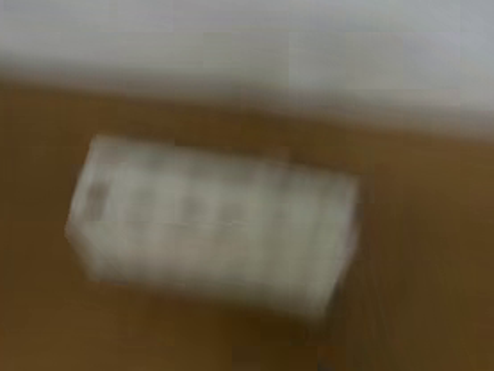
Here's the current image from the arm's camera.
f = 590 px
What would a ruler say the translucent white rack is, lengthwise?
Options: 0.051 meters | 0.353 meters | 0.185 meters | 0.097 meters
0.185 meters
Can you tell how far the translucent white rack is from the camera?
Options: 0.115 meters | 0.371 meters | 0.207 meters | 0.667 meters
0.371 meters
